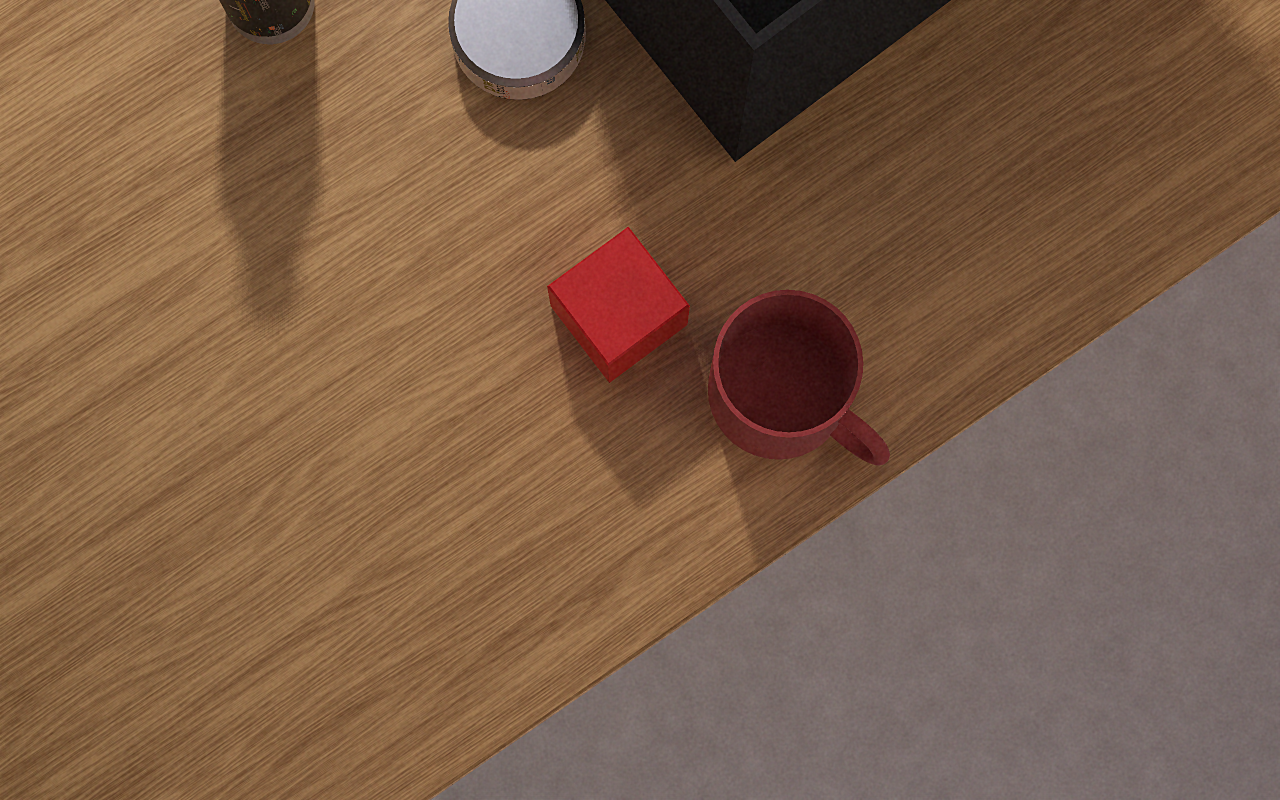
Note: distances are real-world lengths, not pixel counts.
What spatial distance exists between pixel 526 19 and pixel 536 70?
1.32 inches

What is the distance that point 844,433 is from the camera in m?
1.33

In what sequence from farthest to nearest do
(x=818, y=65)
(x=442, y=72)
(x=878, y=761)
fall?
1. (x=878, y=761)
2. (x=442, y=72)
3. (x=818, y=65)

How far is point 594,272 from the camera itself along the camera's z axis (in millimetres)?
1309

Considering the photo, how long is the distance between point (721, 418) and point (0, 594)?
17.81 inches

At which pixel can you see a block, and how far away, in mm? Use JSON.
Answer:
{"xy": [618, 304], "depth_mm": 1306}

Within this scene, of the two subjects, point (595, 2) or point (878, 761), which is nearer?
point (595, 2)

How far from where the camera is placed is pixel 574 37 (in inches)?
53.54

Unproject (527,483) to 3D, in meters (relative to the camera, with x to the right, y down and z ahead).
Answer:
(-0.069, 0.051, 1.350)

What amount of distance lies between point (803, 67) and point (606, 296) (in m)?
0.18

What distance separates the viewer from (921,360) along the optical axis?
4.471 ft

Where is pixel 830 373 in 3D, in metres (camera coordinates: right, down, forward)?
(0.118, -0.016, 1.357)

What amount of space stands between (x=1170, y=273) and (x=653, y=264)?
1.082ft

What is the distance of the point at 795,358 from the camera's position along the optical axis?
4.458 feet

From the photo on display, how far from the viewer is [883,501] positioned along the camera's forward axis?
229.4 cm

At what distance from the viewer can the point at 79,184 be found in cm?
138.0

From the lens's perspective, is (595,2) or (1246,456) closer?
(595,2)

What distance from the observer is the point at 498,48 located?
1.36 metres
